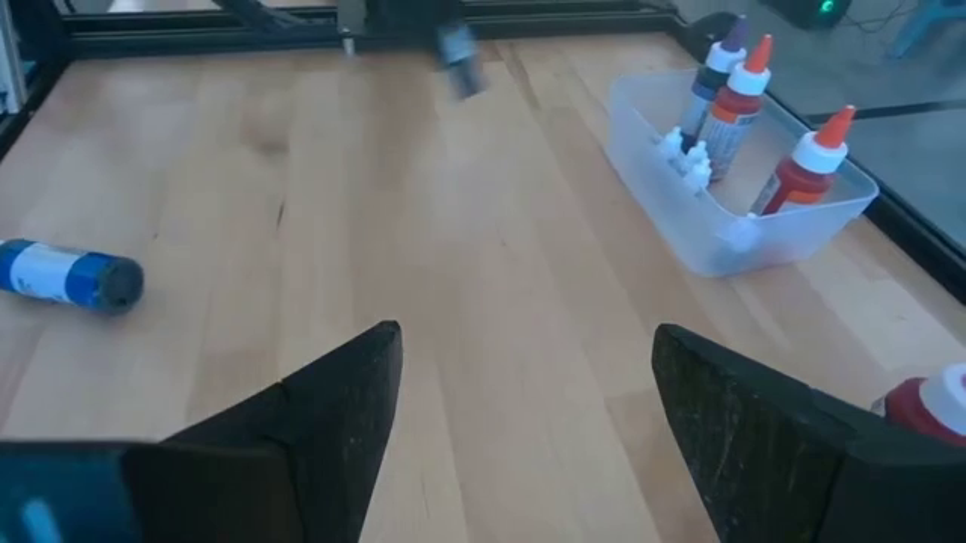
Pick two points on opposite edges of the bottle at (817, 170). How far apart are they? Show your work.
Physical size ≈ 3.5 cm
Endpoints: (792, 151), (833, 183)
Size in pixels = √((833 - 792)² + (183 - 151)²) = 52 px
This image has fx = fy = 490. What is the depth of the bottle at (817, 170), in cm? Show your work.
Depth = focal length · physical size / size in pixels = 490 · 3.5 / 52 = 33.0 cm
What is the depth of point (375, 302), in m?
0.33
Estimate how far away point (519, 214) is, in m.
0.39
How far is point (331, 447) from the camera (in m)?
0.07
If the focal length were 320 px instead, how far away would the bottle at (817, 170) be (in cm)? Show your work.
Depth = focal length · physical size / size in pixels = 320 · 3.5 / 52 = 21.5 cm
